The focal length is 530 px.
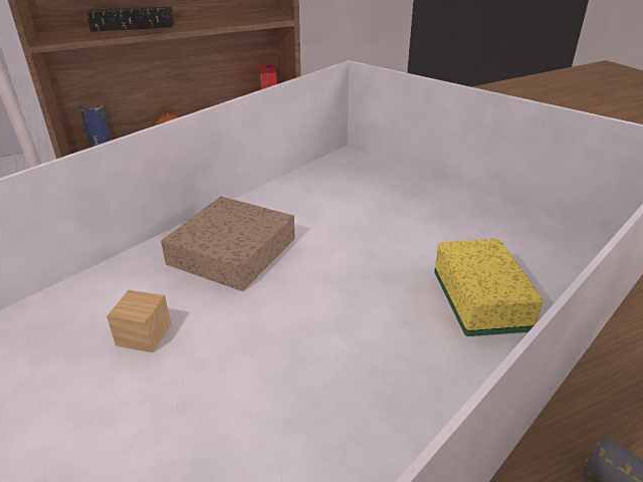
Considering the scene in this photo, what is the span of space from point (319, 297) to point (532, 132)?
0.292m

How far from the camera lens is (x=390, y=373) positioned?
40.7cm

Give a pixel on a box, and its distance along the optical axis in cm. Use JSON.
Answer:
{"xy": [229, 242], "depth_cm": 50.1}

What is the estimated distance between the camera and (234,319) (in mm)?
456

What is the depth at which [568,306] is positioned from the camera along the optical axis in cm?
30.7

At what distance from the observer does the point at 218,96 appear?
1.388 metres

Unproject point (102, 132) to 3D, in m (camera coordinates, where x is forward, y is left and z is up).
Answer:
(1.262, 0.532, 0.266)

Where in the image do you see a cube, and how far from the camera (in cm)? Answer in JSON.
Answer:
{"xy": [140, 320], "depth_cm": 40.4}

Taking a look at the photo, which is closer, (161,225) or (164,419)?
(164,419)

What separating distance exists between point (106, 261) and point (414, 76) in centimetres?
40.9

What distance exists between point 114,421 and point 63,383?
0.061m

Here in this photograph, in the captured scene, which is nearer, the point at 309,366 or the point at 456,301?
the point at 309,366

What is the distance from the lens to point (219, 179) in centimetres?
60.4

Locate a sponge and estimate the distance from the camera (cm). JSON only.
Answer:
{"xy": [486, 287], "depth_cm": 43.7}

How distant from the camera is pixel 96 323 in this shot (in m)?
0.451

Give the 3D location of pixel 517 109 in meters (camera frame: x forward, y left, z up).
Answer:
(0.572, -0.206, 0.138)

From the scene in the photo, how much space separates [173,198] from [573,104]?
679mm

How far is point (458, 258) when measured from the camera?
0.471 meters

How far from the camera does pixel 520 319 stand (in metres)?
0.435

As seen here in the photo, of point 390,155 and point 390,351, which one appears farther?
point 390,155
